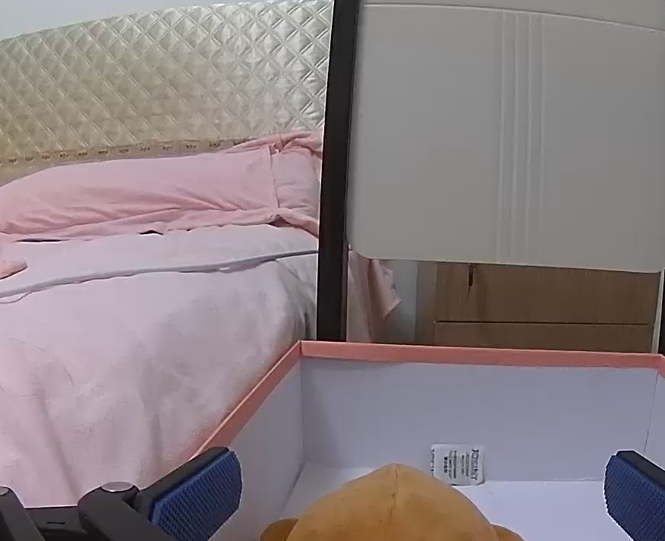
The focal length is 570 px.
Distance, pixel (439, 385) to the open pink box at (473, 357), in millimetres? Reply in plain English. Straight line: 35 millimeters.
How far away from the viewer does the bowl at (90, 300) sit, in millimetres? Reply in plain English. This photo doesn't show any bowl.
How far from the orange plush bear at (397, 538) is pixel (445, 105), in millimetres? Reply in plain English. I'd say 357 millimeters.
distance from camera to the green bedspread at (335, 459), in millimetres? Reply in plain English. I can't find the green bedspread in this picture.
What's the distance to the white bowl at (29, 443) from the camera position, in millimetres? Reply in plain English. No white bowl in view, so I can't say.
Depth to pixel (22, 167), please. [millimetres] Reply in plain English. About 1265 millimeters.
